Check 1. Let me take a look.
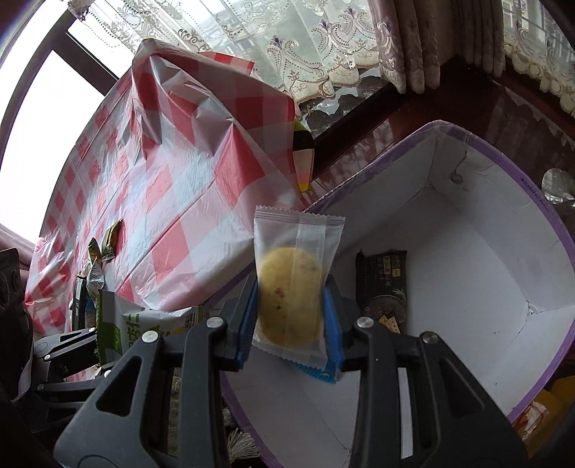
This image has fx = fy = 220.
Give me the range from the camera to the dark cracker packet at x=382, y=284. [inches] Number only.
8.7
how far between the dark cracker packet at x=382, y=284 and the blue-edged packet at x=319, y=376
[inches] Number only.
5.0
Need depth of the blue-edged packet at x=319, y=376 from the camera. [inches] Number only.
8.2
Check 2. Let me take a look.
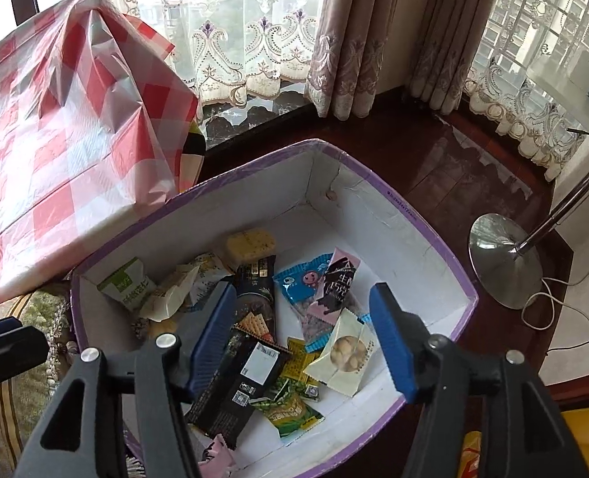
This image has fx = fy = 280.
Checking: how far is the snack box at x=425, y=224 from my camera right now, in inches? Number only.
9.6
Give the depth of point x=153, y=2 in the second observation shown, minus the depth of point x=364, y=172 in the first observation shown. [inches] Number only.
11.5
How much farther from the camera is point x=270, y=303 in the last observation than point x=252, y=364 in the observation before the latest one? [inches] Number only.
4.0
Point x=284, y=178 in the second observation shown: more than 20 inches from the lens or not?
nope
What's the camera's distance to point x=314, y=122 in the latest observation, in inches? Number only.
46.5
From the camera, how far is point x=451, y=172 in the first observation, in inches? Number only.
7.8
